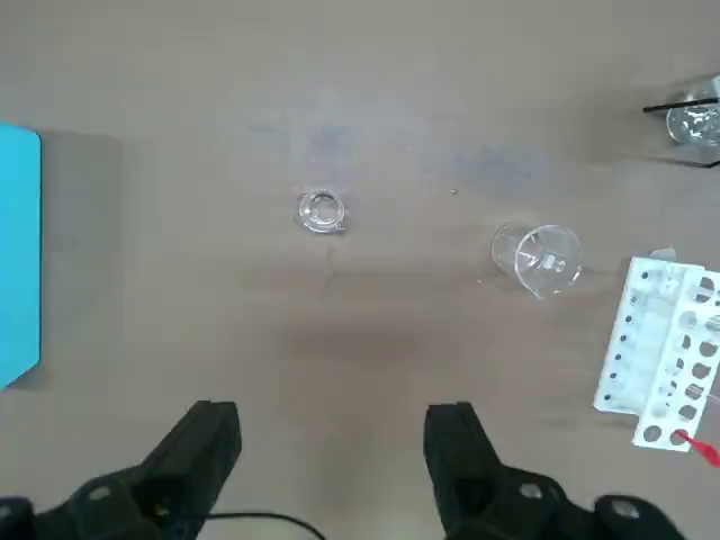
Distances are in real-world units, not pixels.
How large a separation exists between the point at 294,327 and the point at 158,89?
1.109 ft

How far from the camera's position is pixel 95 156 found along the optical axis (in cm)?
53.3

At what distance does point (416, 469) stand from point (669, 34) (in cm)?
65.4

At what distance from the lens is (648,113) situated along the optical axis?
54.2 centimetres

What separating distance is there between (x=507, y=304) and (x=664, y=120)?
0.301 meters

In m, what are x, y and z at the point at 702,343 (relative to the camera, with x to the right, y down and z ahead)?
(0.402, 0.082, 0.511)

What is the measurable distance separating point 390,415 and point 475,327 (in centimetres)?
17.0

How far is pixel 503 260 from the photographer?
0.571m

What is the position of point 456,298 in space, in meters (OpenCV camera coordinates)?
(0.123, 0.032, 0.580)

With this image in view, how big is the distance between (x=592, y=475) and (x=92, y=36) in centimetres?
88.5

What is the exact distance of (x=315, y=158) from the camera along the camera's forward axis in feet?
1.771

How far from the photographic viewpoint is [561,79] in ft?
1.741

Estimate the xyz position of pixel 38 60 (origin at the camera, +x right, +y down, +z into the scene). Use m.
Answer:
(-0.384, -0.254, 0.511)

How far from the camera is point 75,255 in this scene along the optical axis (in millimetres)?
555

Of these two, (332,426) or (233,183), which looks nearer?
(233,183)

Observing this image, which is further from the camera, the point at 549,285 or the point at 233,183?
the point at 549,285

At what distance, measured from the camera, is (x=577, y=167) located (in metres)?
0.552

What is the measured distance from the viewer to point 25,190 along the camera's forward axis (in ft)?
1.687

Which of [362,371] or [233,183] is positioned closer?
[233,183]

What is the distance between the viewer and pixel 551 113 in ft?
1.765

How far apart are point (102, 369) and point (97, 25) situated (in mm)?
430
